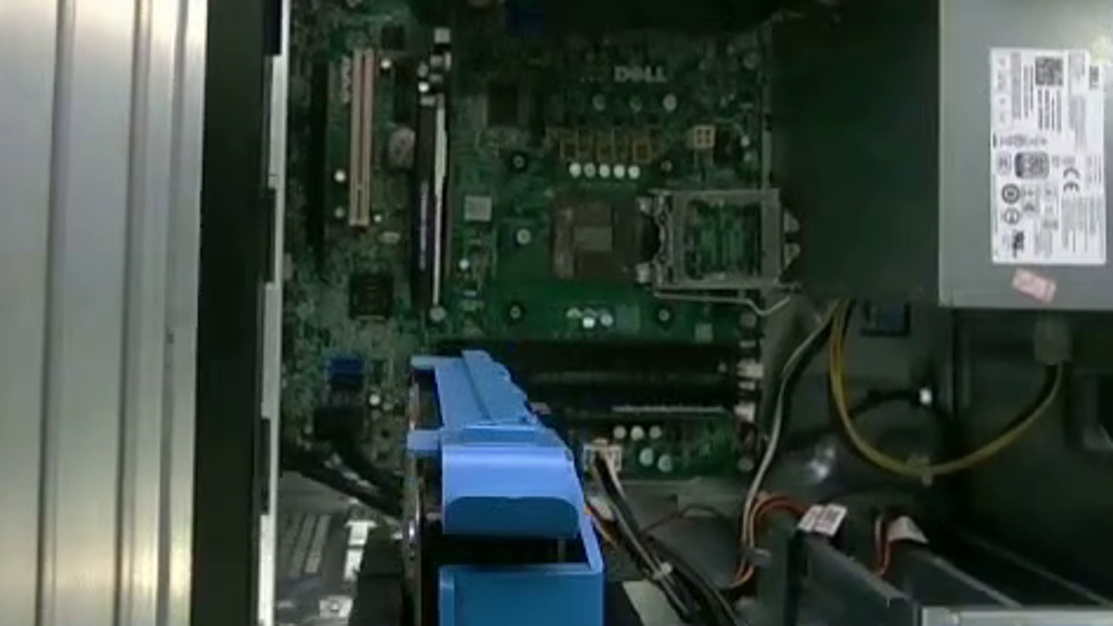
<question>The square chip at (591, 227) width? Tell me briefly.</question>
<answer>Something like 4.1 centimetres.</answer>
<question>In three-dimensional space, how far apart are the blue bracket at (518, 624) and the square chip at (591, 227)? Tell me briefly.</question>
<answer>roughly 35.7 centimetres</answer>
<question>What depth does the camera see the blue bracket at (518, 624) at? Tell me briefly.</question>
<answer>12.0 centimetres, roughly.</answer>
